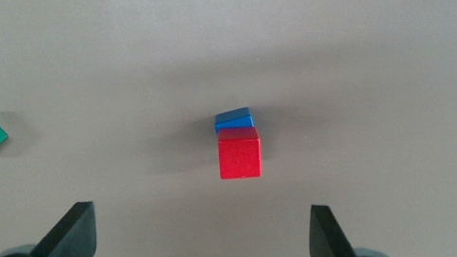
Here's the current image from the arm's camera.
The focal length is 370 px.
Query: How broad is the red block? Roughly is fine.
Result: 5 cm.
Query: In this picture, how far from the camera is the red block? Roughly is fine.
Result: 43 cm.
